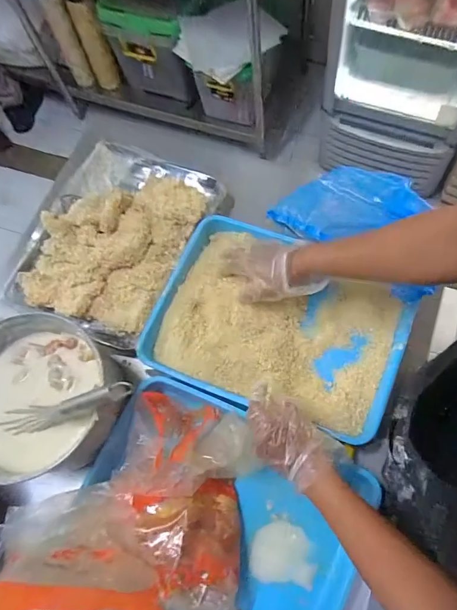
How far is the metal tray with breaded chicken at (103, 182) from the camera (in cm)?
70.4
